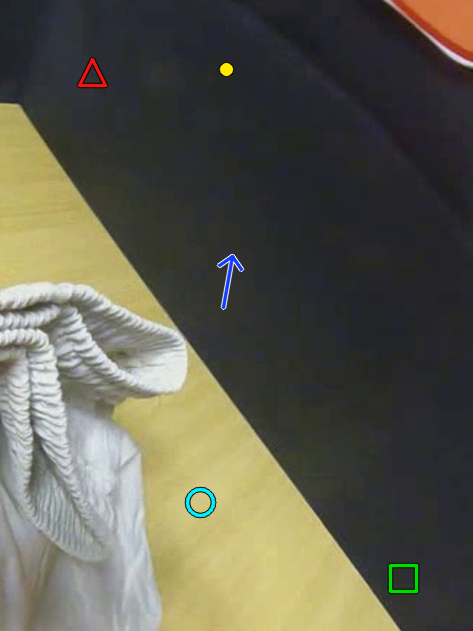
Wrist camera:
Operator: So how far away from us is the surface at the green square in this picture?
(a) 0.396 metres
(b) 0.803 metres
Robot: (a)
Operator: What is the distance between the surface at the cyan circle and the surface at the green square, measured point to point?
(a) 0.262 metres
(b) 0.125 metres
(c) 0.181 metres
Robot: (a)
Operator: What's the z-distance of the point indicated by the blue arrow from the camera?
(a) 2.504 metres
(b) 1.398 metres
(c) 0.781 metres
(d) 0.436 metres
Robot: (d)
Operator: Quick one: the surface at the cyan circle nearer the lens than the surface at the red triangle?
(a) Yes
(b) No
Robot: (a)
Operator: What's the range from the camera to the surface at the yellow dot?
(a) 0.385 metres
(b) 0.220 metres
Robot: (a)
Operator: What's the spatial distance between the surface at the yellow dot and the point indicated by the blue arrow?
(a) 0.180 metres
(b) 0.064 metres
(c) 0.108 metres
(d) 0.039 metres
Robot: (a)
